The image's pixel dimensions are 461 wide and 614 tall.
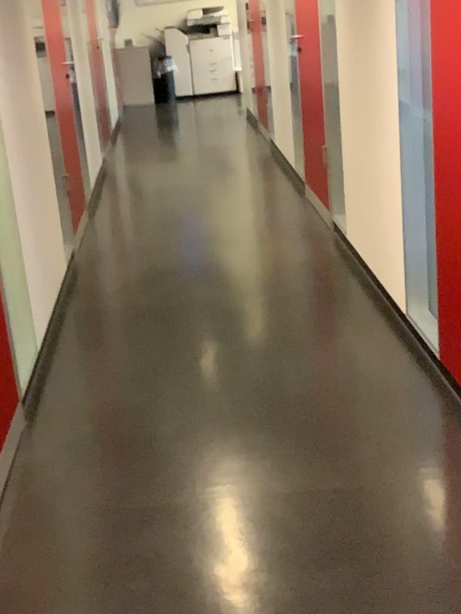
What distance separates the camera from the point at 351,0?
4.06m

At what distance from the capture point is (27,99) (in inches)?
171

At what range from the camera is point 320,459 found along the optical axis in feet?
9.91

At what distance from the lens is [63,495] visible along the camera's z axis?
9.61 feet

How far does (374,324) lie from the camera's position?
4065 mm

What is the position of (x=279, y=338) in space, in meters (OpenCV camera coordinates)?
(0.20, 0.13, 4.03)

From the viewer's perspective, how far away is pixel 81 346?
411 centimetres

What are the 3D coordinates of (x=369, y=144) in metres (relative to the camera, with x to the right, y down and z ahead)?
(0.59, -0.69, 4.14)

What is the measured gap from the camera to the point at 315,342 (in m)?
3.95

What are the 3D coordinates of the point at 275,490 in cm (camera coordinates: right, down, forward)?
(13, 54, 286)

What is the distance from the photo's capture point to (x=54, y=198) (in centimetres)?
484

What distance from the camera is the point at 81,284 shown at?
16.2ft
